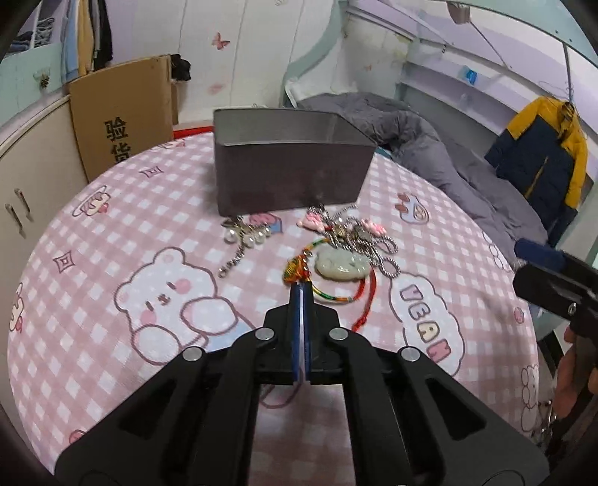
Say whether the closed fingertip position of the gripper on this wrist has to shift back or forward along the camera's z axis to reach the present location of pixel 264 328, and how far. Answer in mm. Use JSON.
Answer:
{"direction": "back", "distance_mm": 50}

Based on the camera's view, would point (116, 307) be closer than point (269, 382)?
No

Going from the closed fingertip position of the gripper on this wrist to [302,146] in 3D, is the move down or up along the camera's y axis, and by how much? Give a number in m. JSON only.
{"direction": "up", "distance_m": 0.099}

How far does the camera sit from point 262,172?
6.84 inches

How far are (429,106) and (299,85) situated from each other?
1162 millimetres

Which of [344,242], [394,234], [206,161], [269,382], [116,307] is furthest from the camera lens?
[206,161]

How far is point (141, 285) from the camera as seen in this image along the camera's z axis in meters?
0.129

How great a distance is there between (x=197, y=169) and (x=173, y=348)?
193 mm

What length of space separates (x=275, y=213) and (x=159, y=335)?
0.454ft

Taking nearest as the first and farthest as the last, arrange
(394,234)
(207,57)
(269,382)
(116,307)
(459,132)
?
(269,382), (116,307), (394,234), (207,57), (459,132)

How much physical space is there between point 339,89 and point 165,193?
1.879 metres

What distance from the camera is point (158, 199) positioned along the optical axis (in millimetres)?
192

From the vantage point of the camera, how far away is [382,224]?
221 mm

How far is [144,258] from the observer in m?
0.145

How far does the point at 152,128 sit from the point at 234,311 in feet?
3.161

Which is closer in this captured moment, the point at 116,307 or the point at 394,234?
the point at 116,307

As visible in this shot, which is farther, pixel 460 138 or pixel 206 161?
pixel 460 138

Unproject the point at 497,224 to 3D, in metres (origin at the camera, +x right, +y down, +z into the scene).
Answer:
(0.665, -0.020, 0.570)

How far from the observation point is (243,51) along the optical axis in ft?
3.837

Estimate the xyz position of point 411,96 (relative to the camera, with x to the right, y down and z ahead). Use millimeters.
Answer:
(1056, -1280, 1750)

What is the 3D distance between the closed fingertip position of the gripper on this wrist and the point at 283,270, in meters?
0.036

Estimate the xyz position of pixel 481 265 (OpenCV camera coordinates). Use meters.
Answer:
(0.211, 0.040, 0.207)

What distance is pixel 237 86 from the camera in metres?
1.346

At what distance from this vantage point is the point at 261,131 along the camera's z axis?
23.7 centimetres

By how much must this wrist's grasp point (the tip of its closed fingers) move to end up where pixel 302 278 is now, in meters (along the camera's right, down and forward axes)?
(0.001, -0.003, 0.022)

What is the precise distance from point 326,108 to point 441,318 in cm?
138.2

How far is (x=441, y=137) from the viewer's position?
3.680 ft
